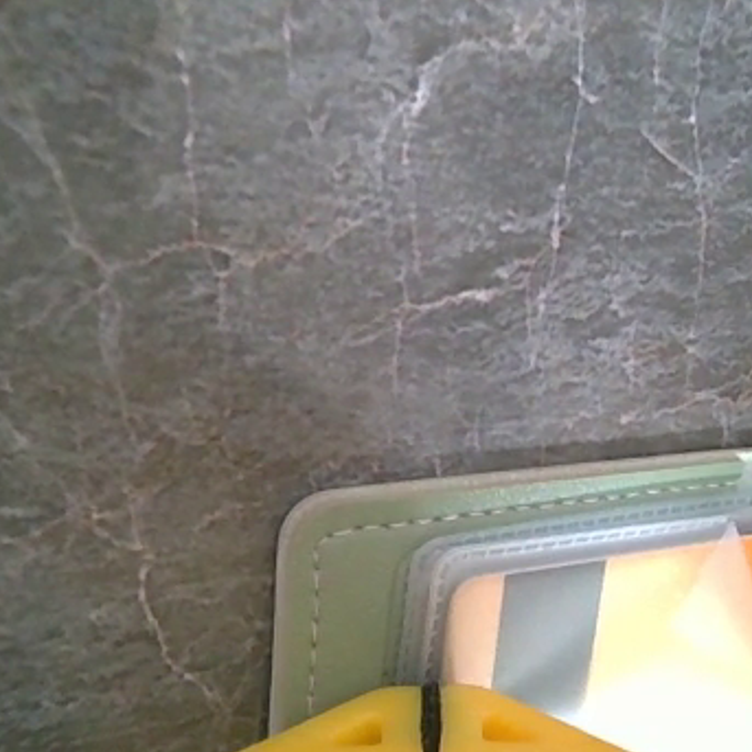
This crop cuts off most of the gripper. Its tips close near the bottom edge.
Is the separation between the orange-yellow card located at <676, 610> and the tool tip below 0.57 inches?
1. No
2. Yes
1
